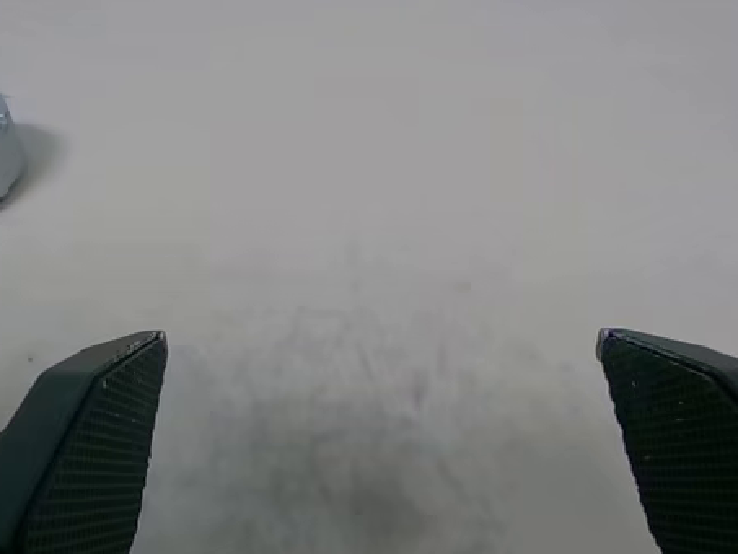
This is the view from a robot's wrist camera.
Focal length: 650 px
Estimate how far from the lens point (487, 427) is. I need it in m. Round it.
0.15 m.
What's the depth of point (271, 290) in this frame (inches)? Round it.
7 in.
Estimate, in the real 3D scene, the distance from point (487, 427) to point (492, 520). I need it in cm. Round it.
2 cm.
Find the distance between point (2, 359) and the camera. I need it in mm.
163 mm.
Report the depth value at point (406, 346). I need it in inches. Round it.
7 in.
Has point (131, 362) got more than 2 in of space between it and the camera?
Yes.
